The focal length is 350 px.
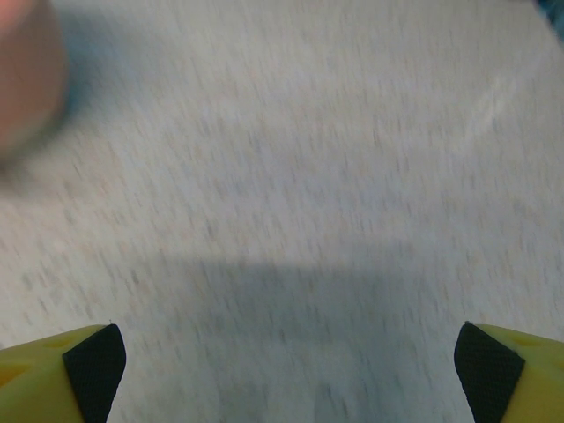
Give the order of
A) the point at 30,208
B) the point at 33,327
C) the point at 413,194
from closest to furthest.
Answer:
the point at 33,327
the point at 30,208
the point at 413,194

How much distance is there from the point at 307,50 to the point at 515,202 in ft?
0.639

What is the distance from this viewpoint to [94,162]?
0.656 feet

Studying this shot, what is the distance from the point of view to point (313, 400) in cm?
14.9

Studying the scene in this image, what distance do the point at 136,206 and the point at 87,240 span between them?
0.096 feet

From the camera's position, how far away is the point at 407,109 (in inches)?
10.33

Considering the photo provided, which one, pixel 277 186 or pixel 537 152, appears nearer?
pixel 277 186

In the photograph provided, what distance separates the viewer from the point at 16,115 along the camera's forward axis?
0.540ft

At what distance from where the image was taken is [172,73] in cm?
25.0

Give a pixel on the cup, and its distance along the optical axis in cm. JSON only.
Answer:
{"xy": [26, 79], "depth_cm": 16.0}

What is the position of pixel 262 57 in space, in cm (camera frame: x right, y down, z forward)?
(-1.7, -12.5, 27.3)

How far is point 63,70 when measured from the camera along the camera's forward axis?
0.189 meters

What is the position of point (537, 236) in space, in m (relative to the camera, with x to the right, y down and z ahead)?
(0.159, 0.013, 0.213)

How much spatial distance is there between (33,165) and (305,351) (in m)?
0.181

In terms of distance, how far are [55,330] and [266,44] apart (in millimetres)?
249

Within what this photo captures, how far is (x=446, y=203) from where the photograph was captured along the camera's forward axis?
0.715ft

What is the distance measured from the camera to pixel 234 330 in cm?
16.1

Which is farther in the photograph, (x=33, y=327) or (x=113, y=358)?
(x=33, y=327)
